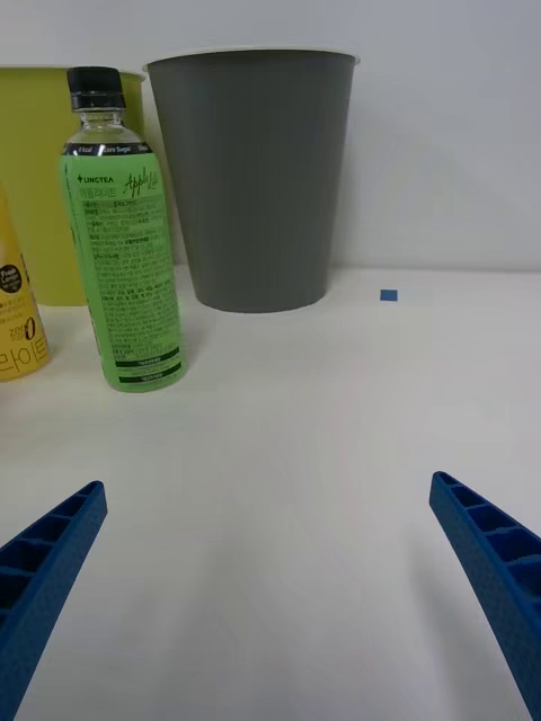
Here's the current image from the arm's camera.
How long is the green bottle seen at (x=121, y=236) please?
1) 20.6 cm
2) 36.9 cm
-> 1)
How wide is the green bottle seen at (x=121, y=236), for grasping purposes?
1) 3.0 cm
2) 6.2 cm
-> 2)
